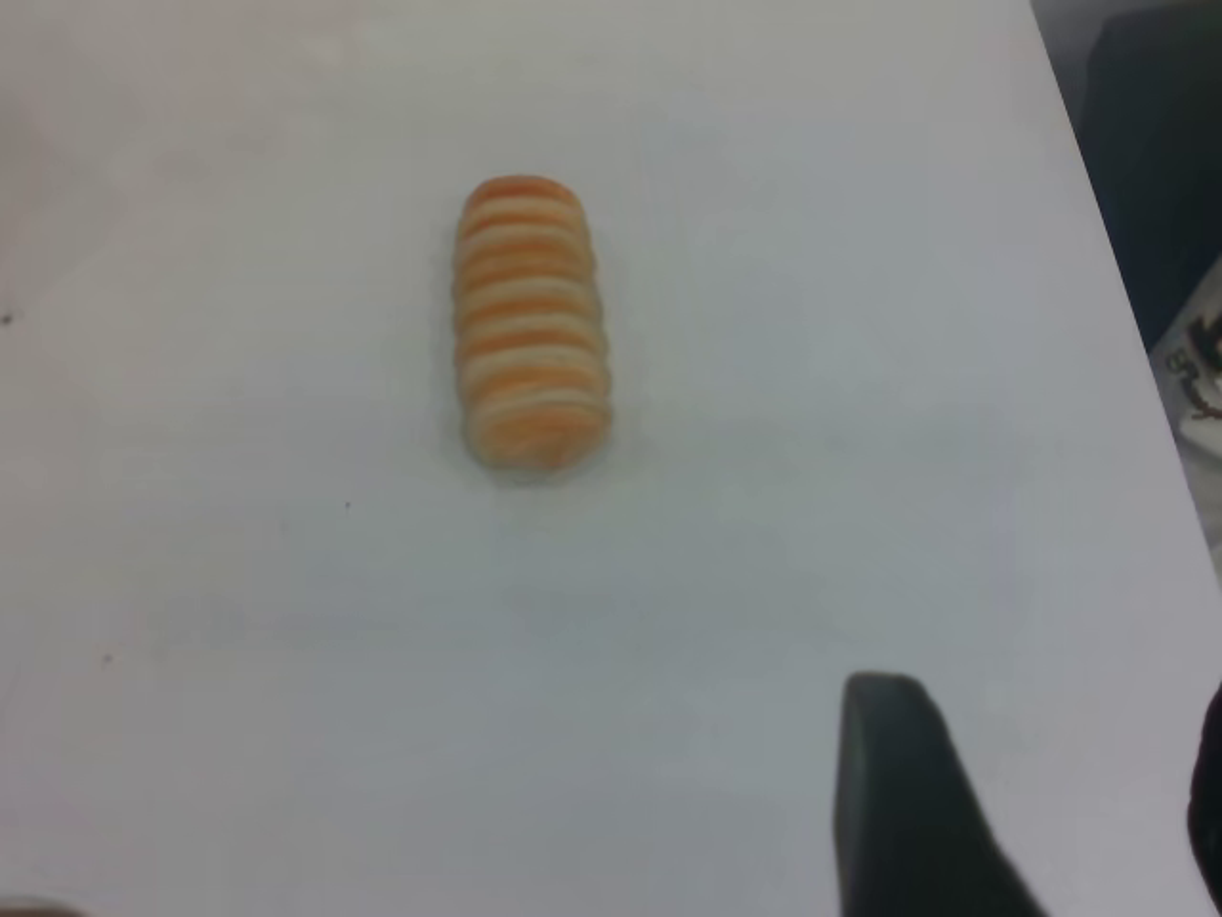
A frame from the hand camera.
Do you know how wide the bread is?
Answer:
6 centimeters
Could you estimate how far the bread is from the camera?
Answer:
48 centimeters
